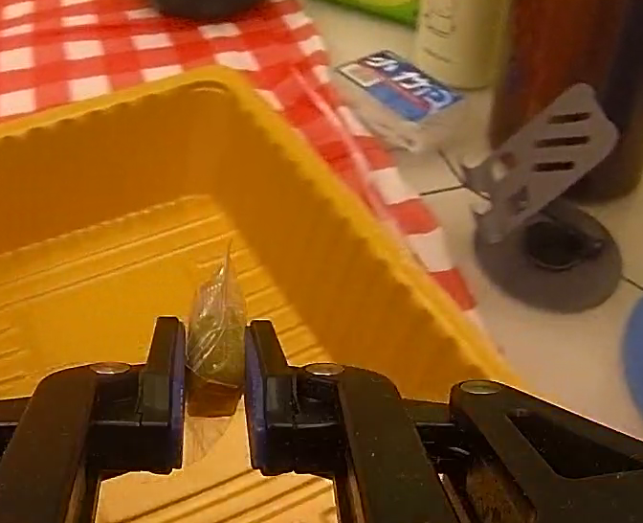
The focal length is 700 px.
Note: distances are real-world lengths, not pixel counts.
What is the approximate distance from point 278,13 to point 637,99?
312mm

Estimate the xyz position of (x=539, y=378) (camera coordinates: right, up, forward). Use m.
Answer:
(0.105, -0.058, 0.332)

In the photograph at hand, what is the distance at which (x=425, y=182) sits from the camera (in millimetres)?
428

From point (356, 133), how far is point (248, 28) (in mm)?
170

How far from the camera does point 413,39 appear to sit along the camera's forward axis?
0.557 m

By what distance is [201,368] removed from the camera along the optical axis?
0.126 meters

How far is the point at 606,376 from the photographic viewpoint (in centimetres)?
33.3

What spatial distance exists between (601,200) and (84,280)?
306mm

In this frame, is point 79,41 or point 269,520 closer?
point 269,520

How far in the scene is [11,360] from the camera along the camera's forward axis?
315 mm

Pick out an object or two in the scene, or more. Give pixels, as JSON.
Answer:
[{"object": "small clear-wrapped candy", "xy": [217, 332]}]

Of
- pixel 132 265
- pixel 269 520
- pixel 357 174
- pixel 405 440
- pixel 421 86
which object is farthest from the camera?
pixel 421 86

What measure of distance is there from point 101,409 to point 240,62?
17.59 inches

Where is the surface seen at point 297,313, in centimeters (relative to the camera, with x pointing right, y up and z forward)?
(-1.1, -2.5, 34.5)

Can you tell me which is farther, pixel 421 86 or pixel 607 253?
pixel 421 86

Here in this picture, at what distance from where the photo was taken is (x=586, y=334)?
1.154 ft

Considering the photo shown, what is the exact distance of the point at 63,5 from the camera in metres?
0.575

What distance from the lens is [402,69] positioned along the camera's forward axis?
1.512 feet
